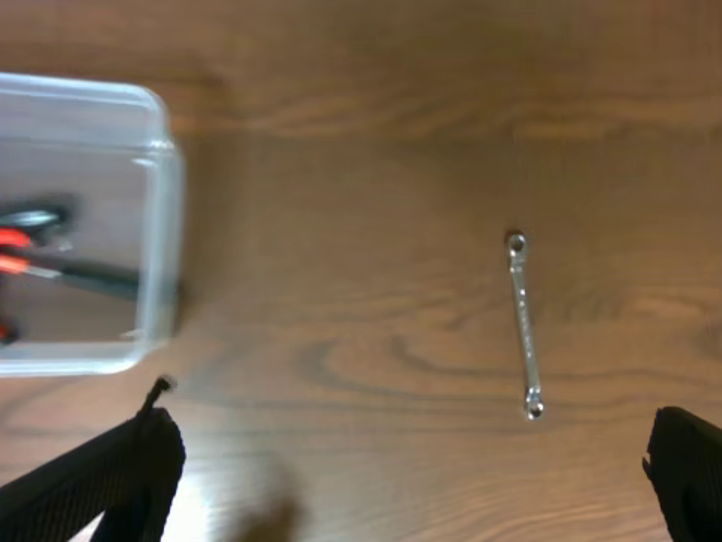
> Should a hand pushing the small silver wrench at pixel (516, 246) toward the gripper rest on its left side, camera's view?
No.
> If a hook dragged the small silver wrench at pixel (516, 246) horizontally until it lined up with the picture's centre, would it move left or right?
Left.
